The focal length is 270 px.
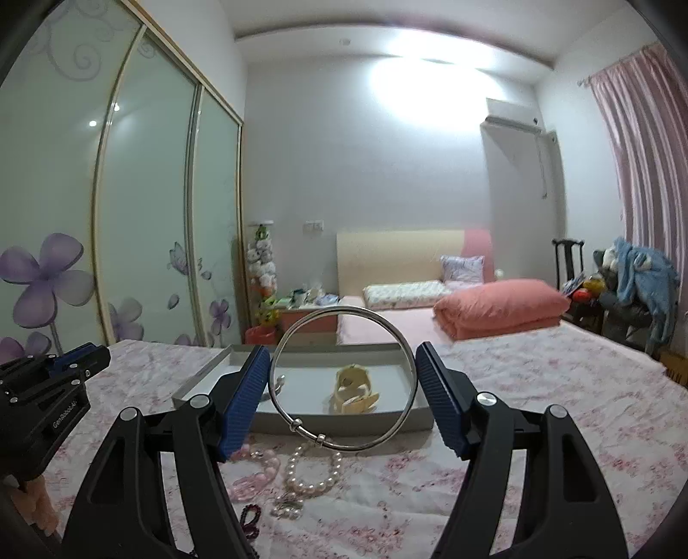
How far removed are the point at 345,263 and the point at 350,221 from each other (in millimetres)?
387

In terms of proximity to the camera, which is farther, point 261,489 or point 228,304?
point 228,304

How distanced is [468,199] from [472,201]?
0.043 meters

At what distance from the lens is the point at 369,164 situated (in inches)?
90.50

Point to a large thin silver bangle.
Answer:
(344,379)

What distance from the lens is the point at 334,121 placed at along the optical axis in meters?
2.252

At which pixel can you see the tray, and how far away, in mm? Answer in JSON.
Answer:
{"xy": [202, 383], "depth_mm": 348}

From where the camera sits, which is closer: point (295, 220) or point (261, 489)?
point (261, 489)

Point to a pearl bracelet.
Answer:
(312,473)

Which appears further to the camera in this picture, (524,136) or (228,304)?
(524,136)

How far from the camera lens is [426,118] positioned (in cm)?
223.3

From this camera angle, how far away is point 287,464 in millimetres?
217

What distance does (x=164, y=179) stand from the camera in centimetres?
119.8

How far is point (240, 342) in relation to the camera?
2.205m

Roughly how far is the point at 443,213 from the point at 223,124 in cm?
217.1

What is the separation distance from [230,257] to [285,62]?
7.336 feet

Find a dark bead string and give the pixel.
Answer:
[250, 520]

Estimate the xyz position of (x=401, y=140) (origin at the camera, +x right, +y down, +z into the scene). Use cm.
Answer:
(55.6, -133.2, 226.8)

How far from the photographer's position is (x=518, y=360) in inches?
15.10

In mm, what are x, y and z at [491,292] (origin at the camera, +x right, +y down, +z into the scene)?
(782, 68, 1253)

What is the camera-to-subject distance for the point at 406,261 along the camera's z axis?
7.542 feet
